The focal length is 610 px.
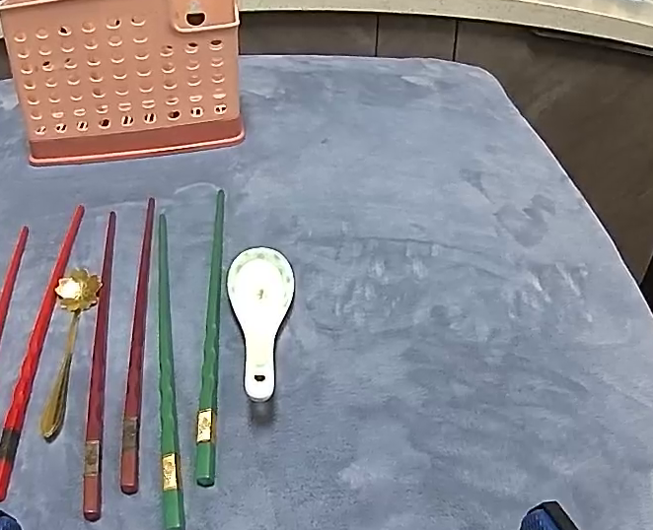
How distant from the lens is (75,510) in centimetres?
24.0

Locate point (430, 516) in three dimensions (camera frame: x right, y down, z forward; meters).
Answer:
(0.047, 0.108, 0.249)

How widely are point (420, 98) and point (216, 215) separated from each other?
0.941ft

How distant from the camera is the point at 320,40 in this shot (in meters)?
0.860

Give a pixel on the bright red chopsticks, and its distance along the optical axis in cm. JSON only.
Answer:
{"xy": [28, 377], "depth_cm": 29.5}

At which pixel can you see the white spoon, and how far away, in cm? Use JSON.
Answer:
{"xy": [261, 310], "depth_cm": 33.4}

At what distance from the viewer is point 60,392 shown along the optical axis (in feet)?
0.959

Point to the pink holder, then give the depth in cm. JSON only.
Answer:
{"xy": [128, 79], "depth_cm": 44.6}

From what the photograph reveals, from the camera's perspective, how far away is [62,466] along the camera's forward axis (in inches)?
10.17

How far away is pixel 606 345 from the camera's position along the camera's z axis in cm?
33.8

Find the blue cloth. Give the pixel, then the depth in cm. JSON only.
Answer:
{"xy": [370, 296], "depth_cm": 36.2}

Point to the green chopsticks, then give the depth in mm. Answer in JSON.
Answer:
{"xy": [169, 354], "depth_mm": 314}

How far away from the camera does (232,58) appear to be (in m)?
0.464

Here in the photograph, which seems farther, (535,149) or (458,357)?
(535,149)

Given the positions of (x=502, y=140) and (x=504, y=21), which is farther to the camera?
(x=504, y=21)

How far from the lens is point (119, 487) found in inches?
9.91

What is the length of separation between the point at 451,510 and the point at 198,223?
25.7 cm

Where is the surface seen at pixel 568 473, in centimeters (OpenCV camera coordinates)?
(11.9, 9.7, 26.7)

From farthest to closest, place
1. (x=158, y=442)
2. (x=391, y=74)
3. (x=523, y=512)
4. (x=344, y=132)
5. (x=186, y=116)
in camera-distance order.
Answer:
(x=391, y=74) → (x=344, y=132) → (x=186, y=116) → (x=158, y=442) → (x=523, y=512)

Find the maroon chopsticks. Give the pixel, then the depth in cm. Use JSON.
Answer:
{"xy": [100, 358], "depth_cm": 31.0}

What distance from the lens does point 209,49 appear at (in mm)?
450

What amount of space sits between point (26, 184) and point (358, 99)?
318mm

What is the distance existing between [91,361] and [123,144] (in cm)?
23.1
